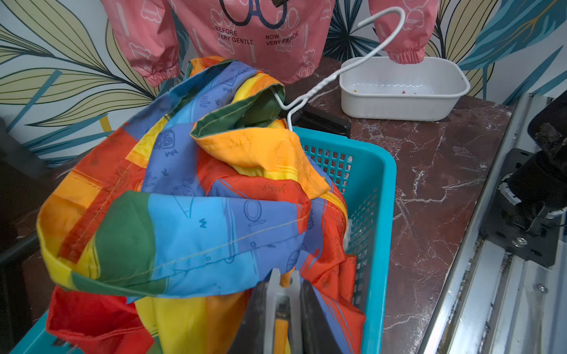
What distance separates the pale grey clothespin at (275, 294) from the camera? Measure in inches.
3.0
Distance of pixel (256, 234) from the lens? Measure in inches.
5.2
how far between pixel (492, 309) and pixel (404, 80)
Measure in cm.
46.7
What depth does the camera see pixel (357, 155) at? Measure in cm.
26.5
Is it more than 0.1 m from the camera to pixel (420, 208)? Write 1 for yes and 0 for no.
1
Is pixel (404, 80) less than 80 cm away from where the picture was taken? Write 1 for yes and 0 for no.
1
